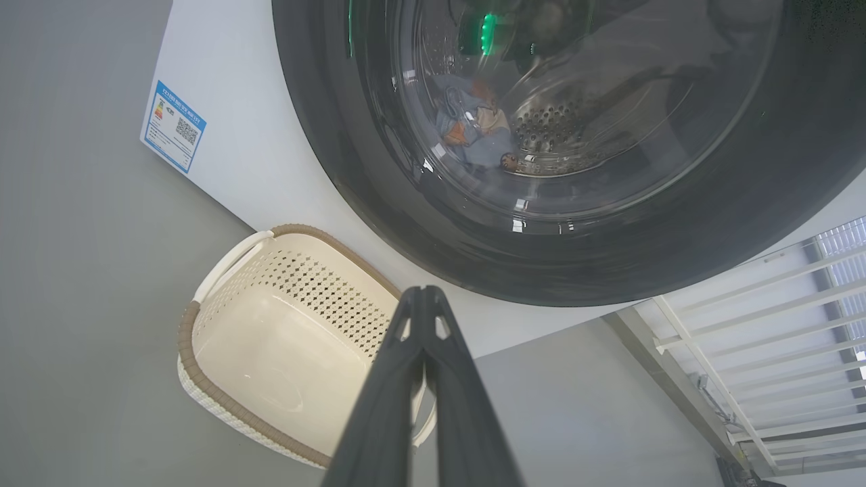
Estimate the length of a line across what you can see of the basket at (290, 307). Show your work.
Real size ≈ 22.2 cm
Endpoints: (238, 430), (323, 233)
Size in pixels = √((323 − 238)² + (430 − 233)²) = 215 px
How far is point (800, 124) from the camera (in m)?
0.23
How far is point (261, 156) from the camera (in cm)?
38.6
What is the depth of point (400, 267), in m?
0.45
